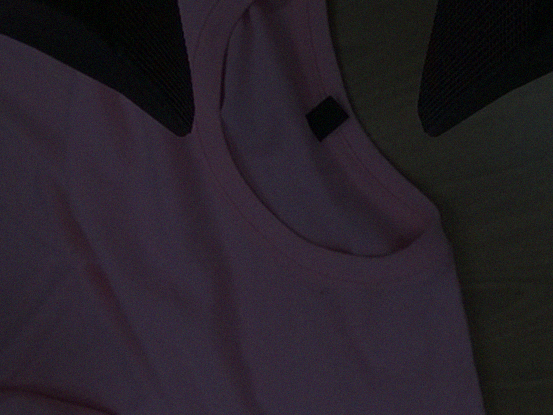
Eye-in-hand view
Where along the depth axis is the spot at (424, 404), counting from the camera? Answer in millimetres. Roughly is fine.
312
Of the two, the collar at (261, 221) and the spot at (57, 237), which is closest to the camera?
collar at (261, 221)
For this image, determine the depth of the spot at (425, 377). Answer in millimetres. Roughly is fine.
308
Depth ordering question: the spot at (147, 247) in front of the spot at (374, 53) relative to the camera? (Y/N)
N
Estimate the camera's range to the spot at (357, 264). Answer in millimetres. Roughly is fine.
301
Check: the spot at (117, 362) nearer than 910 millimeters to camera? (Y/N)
Y
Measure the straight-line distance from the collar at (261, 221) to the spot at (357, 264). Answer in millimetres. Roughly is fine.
60
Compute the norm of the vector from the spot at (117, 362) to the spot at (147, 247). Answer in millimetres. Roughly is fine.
96
